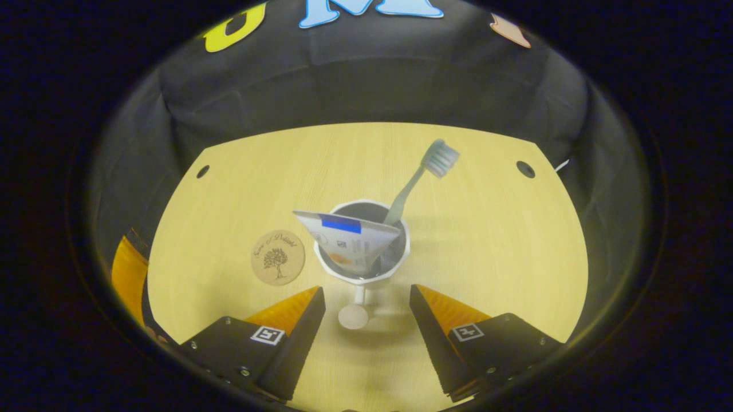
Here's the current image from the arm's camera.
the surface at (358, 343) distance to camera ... 16.8 centimeters.
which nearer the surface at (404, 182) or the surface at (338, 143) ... The surface at (404, 182).
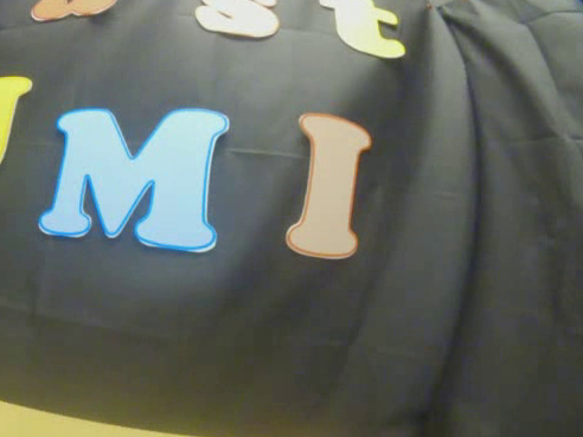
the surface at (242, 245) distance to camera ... 73.5 centimeters.
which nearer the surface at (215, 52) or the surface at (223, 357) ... The surface at (223, 357).
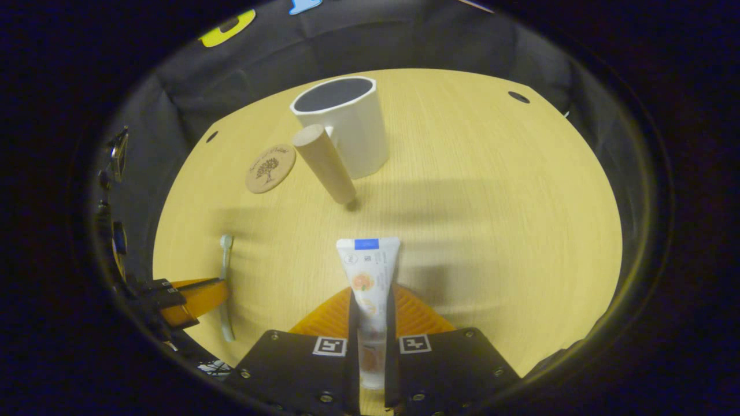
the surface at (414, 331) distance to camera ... 7.6 centimeters.
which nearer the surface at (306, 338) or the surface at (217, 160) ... The surface at (306, 338).
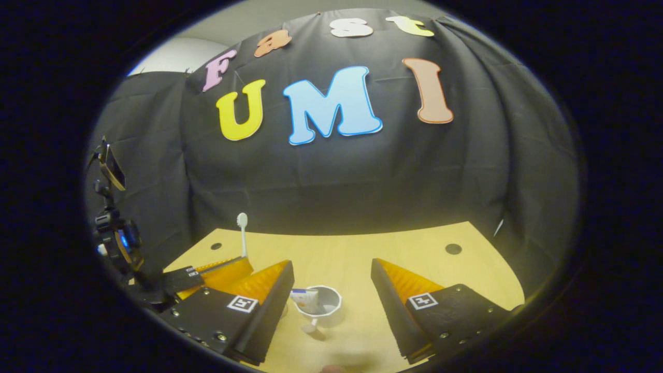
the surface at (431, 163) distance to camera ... 52.2 centimeters.
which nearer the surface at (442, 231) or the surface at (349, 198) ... The surface at (442, 231).
